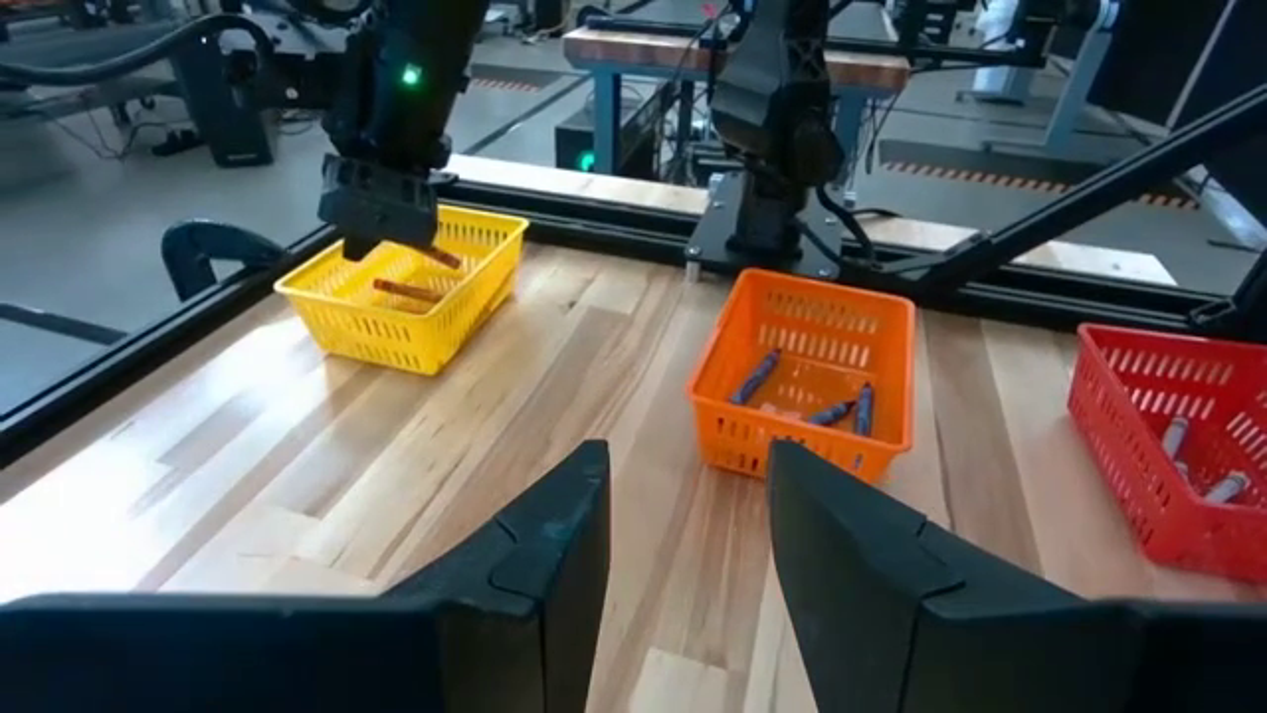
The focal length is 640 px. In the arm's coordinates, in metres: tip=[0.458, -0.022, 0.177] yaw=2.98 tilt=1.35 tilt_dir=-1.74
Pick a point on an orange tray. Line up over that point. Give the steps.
Orange tray: pixel (804, 377)
Spot straight below the gripper: below the picture
Offset right in the picture ~ 0.109 m
Offset up in the picture ~ 0.278 m
Picture right, in the arm's axes = (cos(yaw), sin(yaw)) = (cos(2.98), sin(2.98)) = (-0.987, 0.161)
Picture up, in the arm's axes = (-sin(yaw), cos(yaw)) = (-0.161, -0.987)
Move = offset right * picture right + offset up * picture up = 0.109 * (-0.987, 0.161) + 0.278 * (-0.161, -0.987) = (-0.152, -0.257) m
Target = tip + move = (0.458, -0.022) + (-0.152, -0.257) = (0.306, -0.279) m
Distance to move = sqrt((-0.152)**2 + (-0.257)**2) = 0.299 m
Already lined up (within 0.02 m)? 0.299 >= 0.02, so no
